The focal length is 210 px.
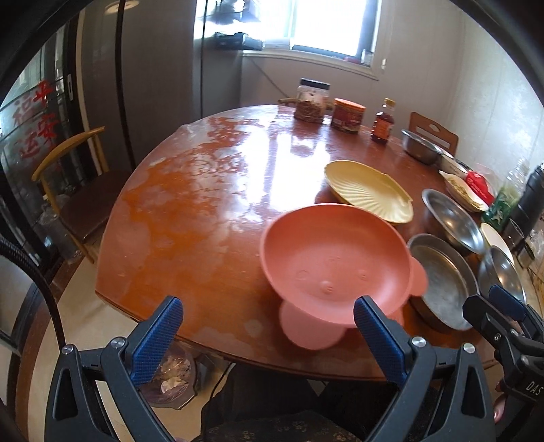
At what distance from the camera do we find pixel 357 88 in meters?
1.066

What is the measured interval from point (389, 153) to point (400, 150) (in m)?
0.118

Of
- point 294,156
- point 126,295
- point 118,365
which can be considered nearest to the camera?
point 118,365

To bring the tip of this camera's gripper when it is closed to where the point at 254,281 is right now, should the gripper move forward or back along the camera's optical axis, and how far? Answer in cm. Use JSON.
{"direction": "forward", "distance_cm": 5.3}

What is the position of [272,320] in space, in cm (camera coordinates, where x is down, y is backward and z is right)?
(6.7, -16.1, 0.2)

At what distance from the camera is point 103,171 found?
0.870m

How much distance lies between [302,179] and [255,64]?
132.9 cm

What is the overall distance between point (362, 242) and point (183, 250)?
7.65 inches

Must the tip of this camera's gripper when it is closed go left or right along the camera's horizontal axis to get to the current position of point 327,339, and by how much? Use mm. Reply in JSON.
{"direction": "right", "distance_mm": 40}

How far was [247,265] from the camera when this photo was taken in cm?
19.5

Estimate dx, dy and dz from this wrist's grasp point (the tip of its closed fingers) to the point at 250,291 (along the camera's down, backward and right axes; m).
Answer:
(0.012, -0.046, -0.017)

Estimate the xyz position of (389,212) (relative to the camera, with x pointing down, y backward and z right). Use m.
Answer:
(-0.038, -0.276, 0.180)

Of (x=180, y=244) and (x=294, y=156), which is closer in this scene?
(x=180, y=244)

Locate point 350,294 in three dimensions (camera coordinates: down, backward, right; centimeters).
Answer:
(5.2, -17.8, 7.4)

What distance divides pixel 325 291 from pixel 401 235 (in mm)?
164

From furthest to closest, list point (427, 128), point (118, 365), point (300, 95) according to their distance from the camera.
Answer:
point (427, 128), point (300, 95), point (118, 365)

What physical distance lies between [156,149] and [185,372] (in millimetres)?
591

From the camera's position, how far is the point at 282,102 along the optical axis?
1.094m

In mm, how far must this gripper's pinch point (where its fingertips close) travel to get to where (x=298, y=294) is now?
46

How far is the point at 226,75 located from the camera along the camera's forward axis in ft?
3.025

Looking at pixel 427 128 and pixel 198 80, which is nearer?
pixel 198 80

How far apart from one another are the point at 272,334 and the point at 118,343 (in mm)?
117

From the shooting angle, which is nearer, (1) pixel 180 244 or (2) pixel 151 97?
(1) pixel 180 244

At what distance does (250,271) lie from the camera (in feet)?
0.626

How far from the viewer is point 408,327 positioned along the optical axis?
16.0 cm

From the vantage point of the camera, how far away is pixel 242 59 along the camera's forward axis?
102.1 cm

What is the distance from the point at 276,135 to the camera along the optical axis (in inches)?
17.67
